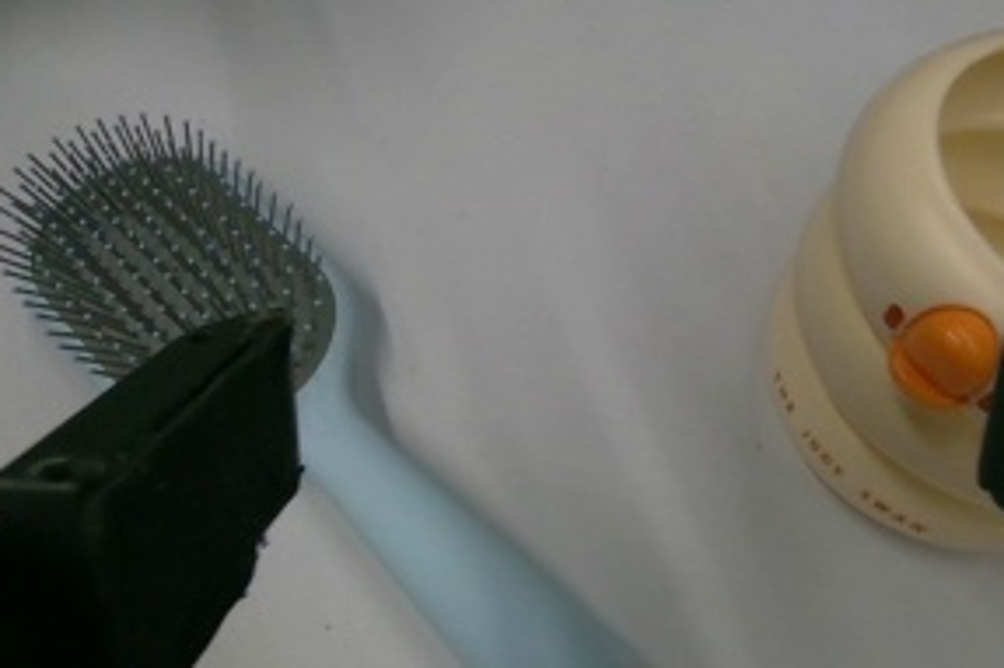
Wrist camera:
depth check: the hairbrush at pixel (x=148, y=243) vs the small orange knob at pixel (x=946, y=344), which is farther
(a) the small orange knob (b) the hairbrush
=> b
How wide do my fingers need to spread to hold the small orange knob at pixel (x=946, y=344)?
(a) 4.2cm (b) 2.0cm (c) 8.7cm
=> b
